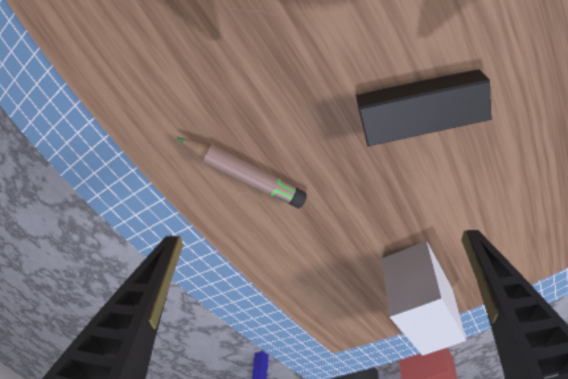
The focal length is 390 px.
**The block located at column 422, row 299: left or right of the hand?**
right

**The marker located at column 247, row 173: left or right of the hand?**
left

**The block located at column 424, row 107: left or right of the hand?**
right

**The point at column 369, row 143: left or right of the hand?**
right

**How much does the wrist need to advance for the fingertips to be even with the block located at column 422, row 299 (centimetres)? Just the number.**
6.4

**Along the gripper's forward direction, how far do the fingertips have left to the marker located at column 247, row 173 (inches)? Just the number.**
4.0

